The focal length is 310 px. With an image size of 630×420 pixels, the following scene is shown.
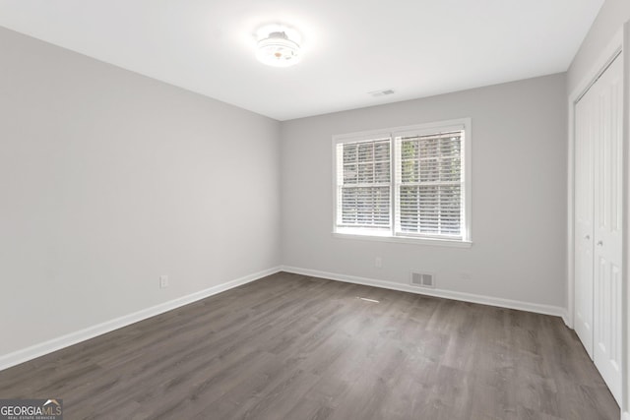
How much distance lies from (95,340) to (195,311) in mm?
982

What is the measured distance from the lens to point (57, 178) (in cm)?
271

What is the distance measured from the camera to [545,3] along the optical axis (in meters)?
2.16

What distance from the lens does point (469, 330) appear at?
3.05 m

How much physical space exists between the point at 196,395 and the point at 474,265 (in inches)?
132

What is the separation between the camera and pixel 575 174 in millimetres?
2986

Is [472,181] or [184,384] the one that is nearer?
[184,384]

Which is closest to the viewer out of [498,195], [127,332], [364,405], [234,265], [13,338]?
[364,405]

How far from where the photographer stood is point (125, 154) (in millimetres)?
3221

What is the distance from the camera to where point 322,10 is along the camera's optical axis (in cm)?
222

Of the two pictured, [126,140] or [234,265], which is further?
[234,265]

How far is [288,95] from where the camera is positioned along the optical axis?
406cm

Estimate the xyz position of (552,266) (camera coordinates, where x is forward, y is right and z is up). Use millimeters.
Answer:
(3404, 2642, -624)

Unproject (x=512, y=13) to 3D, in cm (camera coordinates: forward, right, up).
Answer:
(226, 146, 145)

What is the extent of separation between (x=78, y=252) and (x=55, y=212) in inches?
16.1

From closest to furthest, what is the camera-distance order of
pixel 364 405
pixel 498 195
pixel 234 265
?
pixel 364 405 → pixel 498 195 → pixel 234 265

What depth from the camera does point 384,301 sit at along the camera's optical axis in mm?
3918

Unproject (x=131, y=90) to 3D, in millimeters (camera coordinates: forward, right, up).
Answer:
(3268, -1958, 1281)

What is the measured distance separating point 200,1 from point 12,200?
2.16 meters

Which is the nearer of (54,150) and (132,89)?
(54,150)

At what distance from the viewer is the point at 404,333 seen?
3.00m

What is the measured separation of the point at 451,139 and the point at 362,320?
254 centimetres

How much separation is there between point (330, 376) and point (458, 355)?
113 cm
